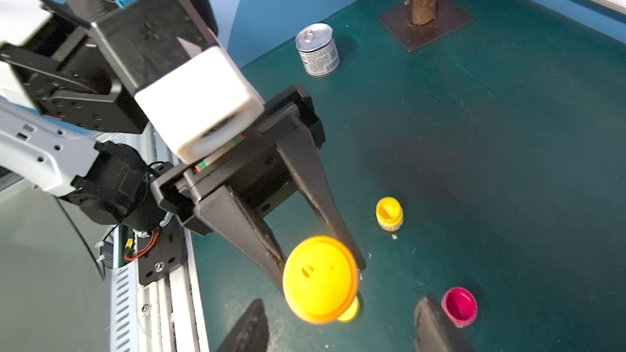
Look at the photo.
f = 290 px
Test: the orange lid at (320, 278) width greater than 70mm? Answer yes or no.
No.
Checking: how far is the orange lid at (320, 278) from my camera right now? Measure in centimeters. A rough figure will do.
13cm from the camera.
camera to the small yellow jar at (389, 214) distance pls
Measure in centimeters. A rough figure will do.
About 37cm from the camera.
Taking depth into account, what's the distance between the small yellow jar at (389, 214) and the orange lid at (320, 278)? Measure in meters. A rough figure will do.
Close to 0.25m.
